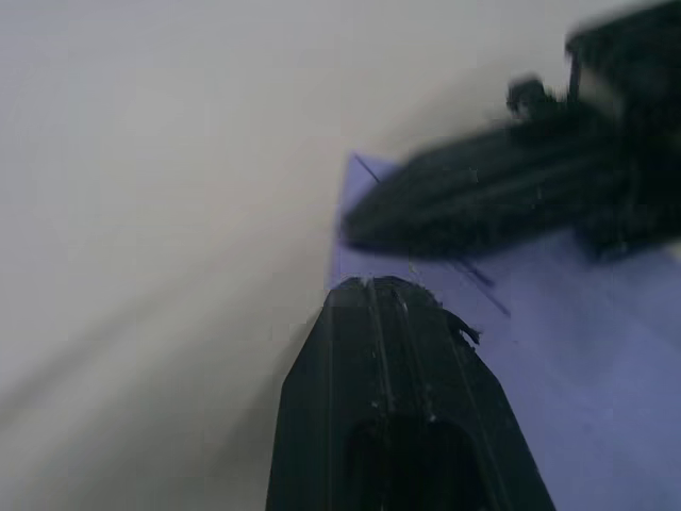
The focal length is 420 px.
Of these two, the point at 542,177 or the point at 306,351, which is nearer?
the point at 306,351

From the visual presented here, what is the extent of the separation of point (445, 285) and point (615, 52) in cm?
7.1

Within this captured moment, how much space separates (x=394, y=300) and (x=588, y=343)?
65 mm

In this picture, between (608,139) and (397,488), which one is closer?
(397,488)

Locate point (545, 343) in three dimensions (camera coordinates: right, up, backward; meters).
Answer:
(0.053, -0.023, -0.107)

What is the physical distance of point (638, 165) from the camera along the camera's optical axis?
10.3 centimetres

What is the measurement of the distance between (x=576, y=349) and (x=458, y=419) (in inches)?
2.64

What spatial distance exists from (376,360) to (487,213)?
52 mm

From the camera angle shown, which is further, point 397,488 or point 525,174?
point 525,174

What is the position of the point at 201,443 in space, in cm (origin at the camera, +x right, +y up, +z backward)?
(-2.7, -3.7, -8.2)

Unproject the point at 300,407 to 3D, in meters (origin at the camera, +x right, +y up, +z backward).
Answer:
(-0.006, -0.022, -0.061)

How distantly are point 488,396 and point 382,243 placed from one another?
49mm

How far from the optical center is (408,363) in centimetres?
6.3

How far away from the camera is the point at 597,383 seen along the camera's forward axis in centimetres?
10.3

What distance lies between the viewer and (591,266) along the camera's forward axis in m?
0.12

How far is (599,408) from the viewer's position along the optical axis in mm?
99

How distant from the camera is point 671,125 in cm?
9.7

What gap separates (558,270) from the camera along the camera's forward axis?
11.6 cm

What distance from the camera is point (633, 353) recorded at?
0.11 meters

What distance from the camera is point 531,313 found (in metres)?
0.11
